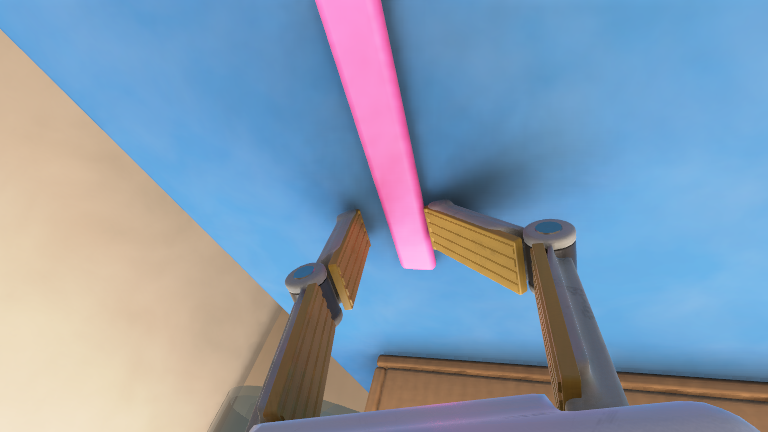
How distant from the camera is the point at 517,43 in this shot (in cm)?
11.3

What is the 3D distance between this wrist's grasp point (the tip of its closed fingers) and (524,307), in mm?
102

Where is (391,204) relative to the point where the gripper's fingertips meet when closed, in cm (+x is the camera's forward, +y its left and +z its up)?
(-0.4, 1.1, 1.4)

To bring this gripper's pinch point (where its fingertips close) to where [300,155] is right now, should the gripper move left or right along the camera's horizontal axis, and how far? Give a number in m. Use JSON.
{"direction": "left", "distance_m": 0.058}

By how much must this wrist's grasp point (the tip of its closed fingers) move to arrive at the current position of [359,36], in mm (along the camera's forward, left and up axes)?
(-58, 23, 69)

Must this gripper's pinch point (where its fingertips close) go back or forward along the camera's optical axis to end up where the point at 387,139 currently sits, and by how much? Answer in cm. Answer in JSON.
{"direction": "back", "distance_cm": 3.1}

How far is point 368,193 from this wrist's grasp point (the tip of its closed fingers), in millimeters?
32

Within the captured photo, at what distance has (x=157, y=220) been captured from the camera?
3.782 feet

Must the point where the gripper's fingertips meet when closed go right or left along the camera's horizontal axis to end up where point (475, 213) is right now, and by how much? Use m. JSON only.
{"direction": "right", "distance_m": 0.025}

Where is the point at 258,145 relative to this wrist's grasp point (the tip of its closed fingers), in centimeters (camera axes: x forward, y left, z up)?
(0.2, 8.0, 4.5)

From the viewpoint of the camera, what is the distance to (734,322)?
0.18 meters

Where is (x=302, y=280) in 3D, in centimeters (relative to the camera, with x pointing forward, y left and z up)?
(12.9, 3.2, -2.5)

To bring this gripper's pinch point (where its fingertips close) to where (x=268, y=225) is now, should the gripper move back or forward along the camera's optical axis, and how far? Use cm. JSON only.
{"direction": "forward", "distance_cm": 4.9}

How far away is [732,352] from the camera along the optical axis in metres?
0.20

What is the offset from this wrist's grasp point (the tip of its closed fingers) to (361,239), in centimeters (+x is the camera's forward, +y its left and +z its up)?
(0.9, 2.7, -0.5)

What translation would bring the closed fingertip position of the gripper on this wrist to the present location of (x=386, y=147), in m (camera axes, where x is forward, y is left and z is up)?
(-0.028, 0.014, 0.038)

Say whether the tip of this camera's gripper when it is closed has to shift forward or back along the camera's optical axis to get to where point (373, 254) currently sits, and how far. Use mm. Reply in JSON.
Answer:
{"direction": "forward", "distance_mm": 44}

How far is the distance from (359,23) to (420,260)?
0.13 m
